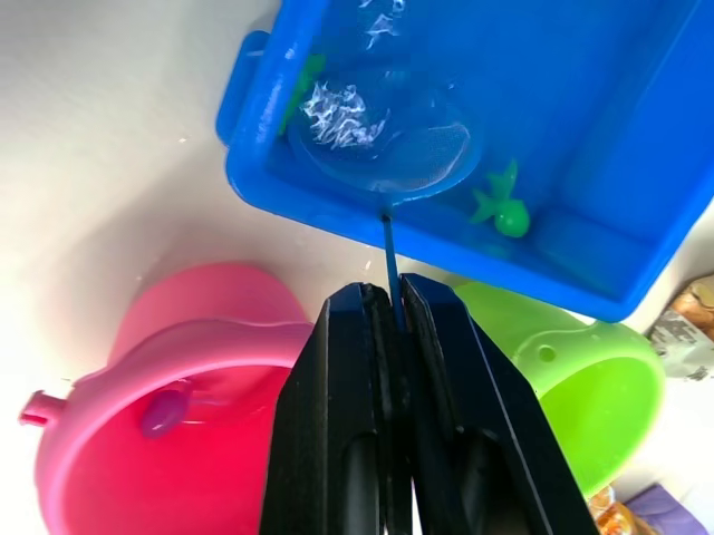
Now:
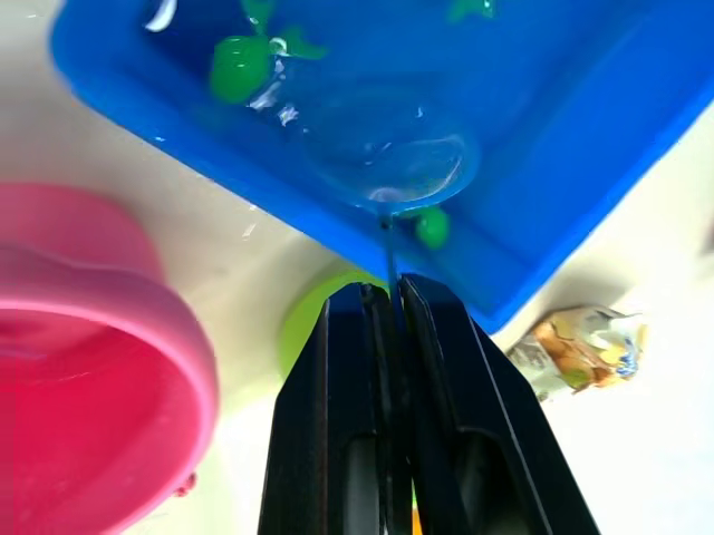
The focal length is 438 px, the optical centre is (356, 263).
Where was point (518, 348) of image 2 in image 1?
[658, 326]
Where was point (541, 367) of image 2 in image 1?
[691, 342]
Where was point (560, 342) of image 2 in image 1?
[708, 312]
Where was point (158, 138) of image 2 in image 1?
[303, 216]
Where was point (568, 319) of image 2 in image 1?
[709, 286]
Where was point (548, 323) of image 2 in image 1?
[688, 294]
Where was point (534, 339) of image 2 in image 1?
[676, 313]
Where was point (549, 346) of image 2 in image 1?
[695, 318]
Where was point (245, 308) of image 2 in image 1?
hidden
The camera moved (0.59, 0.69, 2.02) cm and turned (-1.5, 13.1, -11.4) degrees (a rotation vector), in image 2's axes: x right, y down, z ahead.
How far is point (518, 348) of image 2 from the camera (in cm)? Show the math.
In image 1: (658, 326)
Lens distortion: small
With the camera's turn undone = (658, 326) rotated by (1.5, -13.1, 11.4) degrees = (514, 350)
Disparity in x = 514 - 518 = -4 px, too small to triangulate
Depth: about 36.3 cm
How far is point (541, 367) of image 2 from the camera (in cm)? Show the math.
In image 1: (691, 342)
Lens distortion: small
With the camera's turn undone = (691, 342) rotated by (1.5, -13.1, 11.4) degrees = (536, 368)
Disparity in x = 536 - 541 = -5 px, too small to triangulate
Depth: about 34.6 cm
